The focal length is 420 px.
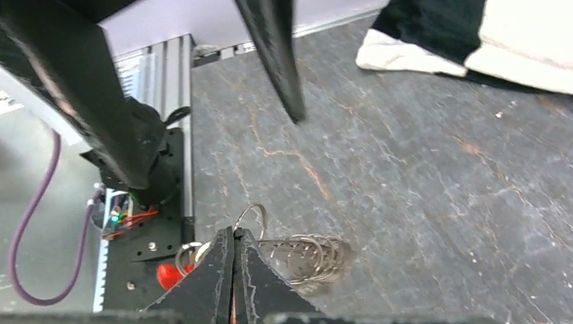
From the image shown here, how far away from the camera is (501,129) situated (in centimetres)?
50.7

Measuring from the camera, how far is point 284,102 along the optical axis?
0.482 ft

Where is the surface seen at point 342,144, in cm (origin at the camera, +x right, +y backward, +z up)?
(6.7, -53.9, 2.0)

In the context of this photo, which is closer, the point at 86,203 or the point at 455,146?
the point at 455,146

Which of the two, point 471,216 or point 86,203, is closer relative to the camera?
point 471,216

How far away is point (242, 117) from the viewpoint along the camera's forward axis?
598 mm

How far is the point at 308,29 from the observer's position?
676 millimetres

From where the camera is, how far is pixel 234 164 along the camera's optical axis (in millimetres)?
553

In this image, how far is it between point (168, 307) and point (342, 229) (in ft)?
1.340

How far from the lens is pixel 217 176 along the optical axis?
1.803 ft

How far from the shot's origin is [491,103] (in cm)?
52.8

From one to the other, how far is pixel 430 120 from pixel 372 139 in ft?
0.235

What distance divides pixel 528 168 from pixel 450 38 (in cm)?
18.4

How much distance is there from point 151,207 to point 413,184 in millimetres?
315

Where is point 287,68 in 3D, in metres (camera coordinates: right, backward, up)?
(0.000, -0.140, 0.030)

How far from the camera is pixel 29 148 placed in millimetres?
652

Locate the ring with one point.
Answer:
(254,214)

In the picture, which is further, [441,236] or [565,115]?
[565,115]
